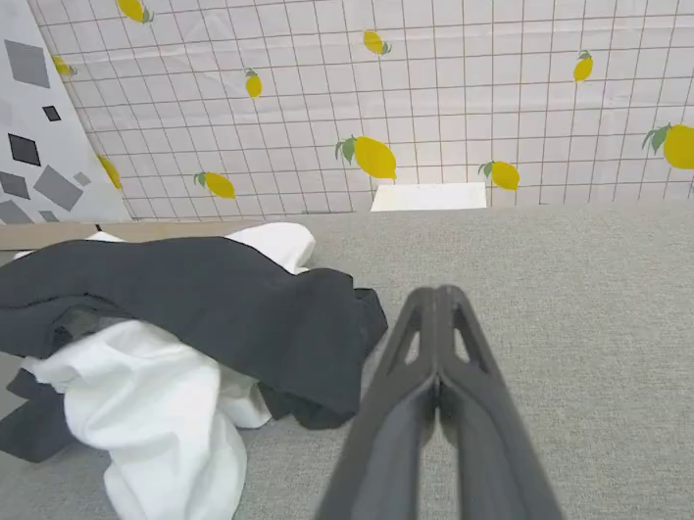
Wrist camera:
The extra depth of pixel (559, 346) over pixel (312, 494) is 3.8 centimetres.
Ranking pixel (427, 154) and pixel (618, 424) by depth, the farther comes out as pixel (427, 154).
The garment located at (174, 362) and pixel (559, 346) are 21.7 centimetres apart.
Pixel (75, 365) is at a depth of 24.3 centimetres.
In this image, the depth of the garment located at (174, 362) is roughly 24.4 centimetres.
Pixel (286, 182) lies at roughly 105.7 centimetres from the camera.
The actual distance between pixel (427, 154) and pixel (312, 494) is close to 80.0 centimetres.
